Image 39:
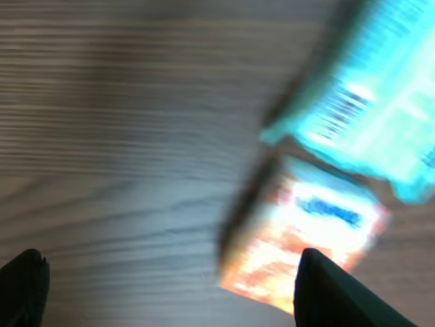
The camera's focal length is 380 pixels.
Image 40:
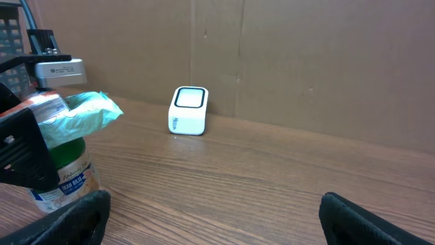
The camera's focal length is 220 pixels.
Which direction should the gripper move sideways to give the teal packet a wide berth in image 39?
left
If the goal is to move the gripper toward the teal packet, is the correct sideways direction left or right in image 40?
left
